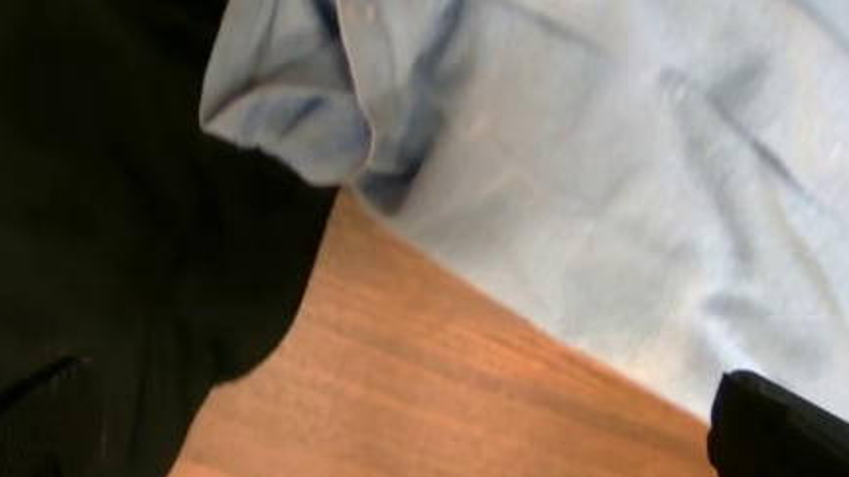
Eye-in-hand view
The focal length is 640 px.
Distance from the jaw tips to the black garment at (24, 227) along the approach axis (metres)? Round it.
0.12 m.
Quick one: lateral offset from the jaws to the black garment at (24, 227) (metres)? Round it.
Left: 0.13 m.
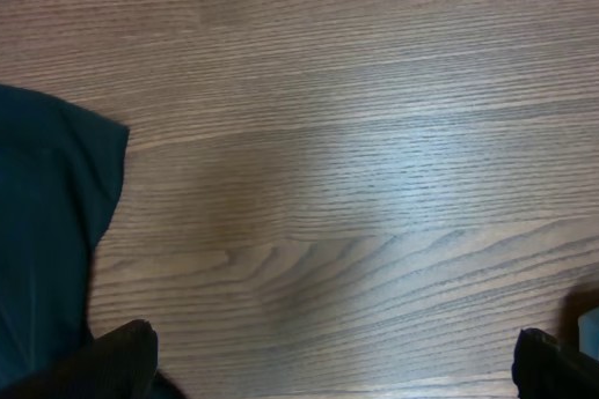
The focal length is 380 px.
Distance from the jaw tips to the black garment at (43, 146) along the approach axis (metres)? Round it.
0.20 m.
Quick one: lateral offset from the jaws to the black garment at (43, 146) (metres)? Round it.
Left: 0.22 m.
